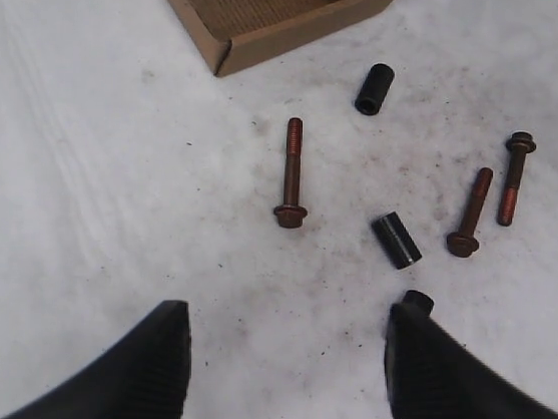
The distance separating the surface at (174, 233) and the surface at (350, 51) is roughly 186 mm.
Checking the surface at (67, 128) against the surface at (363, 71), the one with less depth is the surface at (67, 128).
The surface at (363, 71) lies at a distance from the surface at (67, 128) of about 203 mm.
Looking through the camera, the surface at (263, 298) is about 288 mm away.
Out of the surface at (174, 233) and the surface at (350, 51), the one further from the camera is the surface at (350, 51).
